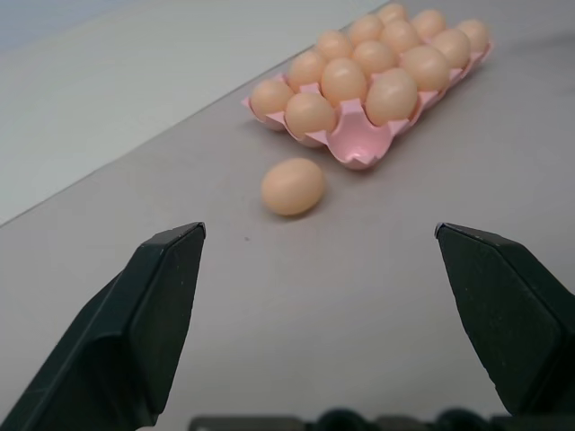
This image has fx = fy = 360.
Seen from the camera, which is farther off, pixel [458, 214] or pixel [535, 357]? pixel [458, 214]
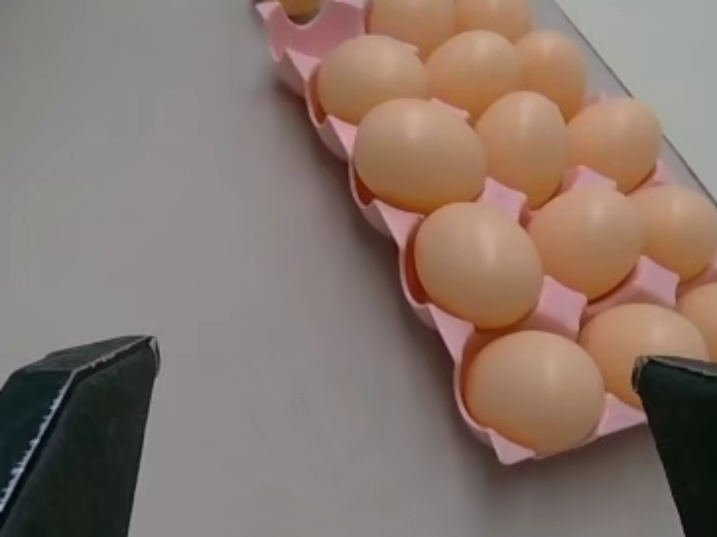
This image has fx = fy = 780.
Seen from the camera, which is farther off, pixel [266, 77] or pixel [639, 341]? pixel [266, 77]
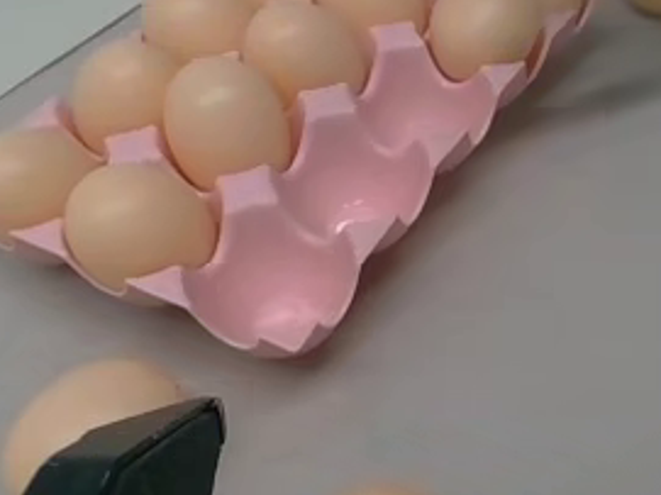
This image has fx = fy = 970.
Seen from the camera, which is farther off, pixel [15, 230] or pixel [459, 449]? pixel [15, 230]
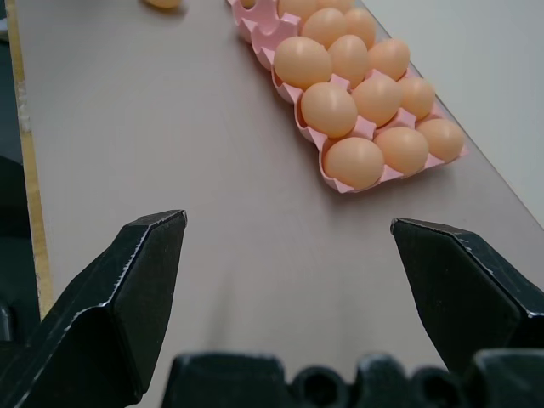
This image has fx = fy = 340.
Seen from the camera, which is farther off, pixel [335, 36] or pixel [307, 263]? pixel [335, 36]
